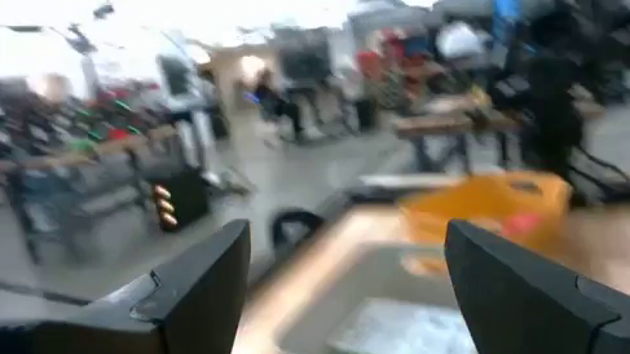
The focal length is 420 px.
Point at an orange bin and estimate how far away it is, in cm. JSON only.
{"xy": [512, 203], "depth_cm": 63.4}
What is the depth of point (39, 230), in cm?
360.1
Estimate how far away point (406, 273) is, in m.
0.471
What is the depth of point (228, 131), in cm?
479.6
